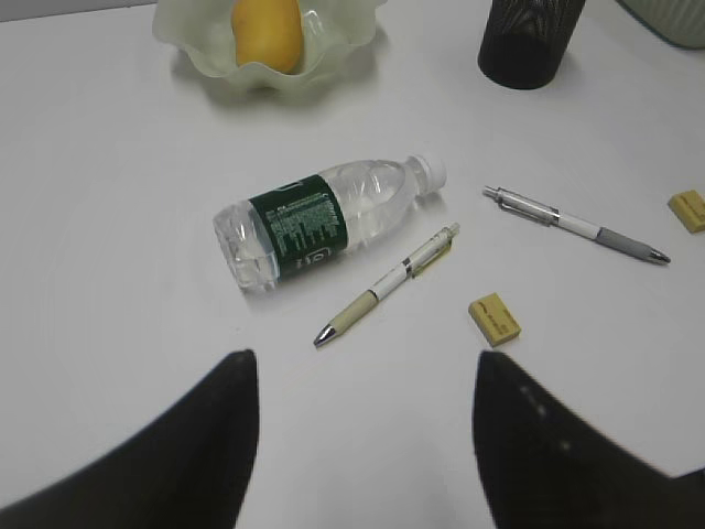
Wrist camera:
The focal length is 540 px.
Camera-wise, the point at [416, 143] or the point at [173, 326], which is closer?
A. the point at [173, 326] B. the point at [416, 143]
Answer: A
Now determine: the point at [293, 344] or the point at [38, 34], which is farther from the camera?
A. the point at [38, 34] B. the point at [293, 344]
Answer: A
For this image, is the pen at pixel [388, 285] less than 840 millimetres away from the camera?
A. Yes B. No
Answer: A
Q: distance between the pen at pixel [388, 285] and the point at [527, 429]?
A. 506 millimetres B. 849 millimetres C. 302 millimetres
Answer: C
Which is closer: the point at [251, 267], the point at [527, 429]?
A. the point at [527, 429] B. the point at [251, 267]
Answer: A
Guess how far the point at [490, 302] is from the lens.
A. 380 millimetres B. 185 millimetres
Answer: A
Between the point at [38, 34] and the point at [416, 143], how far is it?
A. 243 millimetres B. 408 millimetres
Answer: B
